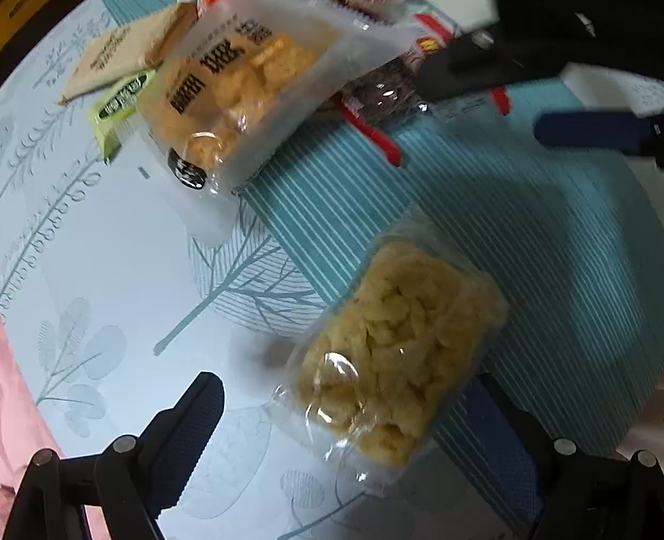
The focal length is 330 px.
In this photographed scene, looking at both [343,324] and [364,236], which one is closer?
[343,324]

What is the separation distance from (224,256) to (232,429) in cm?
8.6

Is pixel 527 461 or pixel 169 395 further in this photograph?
pixel 169 395

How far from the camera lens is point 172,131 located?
0.124m

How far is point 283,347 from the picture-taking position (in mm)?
150

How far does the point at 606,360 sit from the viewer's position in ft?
0.471

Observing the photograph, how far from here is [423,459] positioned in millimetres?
140

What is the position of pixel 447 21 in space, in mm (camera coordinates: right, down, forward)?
(80, -180, 176)

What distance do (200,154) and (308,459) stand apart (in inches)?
5.79

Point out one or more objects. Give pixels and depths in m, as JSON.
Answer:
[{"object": "tablecloth", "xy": [140, 268], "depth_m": 0.157}]

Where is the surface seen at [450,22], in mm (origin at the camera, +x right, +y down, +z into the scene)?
(82, -180, 175)

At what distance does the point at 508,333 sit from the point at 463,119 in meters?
0.122

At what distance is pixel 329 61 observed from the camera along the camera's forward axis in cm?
11.5

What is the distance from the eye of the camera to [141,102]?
13.2 centimetres

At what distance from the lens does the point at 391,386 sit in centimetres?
11.9

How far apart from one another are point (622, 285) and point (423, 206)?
0.146 meters

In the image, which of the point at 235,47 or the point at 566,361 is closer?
the point at 235,47

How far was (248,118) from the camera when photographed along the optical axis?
4.70 inches
